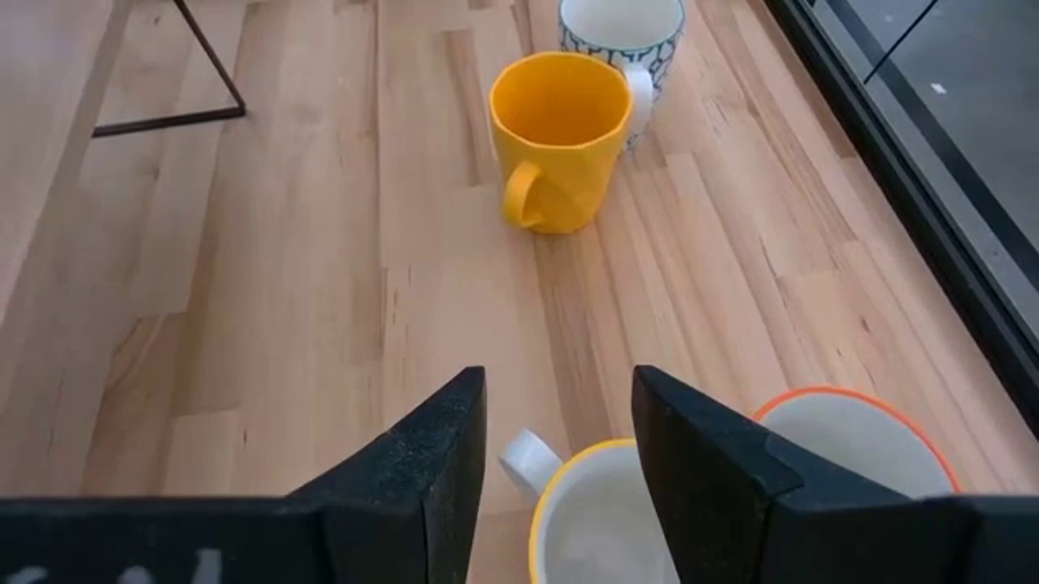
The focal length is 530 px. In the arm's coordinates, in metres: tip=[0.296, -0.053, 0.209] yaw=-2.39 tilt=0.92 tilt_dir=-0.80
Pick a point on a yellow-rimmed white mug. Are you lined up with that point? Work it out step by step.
Yellow-rimmed white mug: pixel (609, 519)
Where the gripper would land if lowered straight down: (557, 494)
Offset right in the picture ≈ 0.025 m
Offset up in the picture ≈ -0.003 m
Picture right, in the arm's axes = (cos(yaw), sin(yaw)) = (cos(-2.39), sin(-2.39)) = (-0.731, -0.683)
Picture up, in the arm's axes = (-sin(yaw), cos(yaw)) = (0.683, -0.731)
Move = offset right × picture right + offset up × picture up = 0.025 × (-0.731, -0.683) + (-0.003) × (0.683, -0.731) = (-0.020, -0.015) m
New position = tip + move = (0.296, -0.053) + (-0.020, -0.015) = (0.276, -0.068) m
Distance to move = √((-0.020)² + (-0.015)²) = 0.025 m
Lined up (within 0.02 m)? 0.025 ≥ 0.02, so no
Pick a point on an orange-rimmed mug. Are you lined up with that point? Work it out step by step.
Orange-rimmed mug: pixel (836, 446)
Where the gripper would land if lowered straight down: (557, 494)
Offset right in the picture ≈ 0.125 m
Offset up in the picture ≈ 0.023 m
Picture right, in the arm's axes = (cos(yaw), sin(yaw)) = (cos(-2.39), sin(-2.39)) = (-0.731, -0.683)
Picture up, in the arm's axes = (-sin(yaw), cos(yaw)) = (0.683, -0.731)
Move = offset right × picture right + offset up × picture up = 0.125 × (-0.731, -0.683) + 0.023 × (0.683, -0.731) = (-0.076, -0.102) m
New position = tip + move = (0.296, -0.053) + (-0.076, -0.102) = (0.220, -0.155) m
Distance to move = √((-0.076)² + (-0.102)²) = 0.127 m
Lined up (within 0.02 m)? 0.127 ≥ 0.02, so no
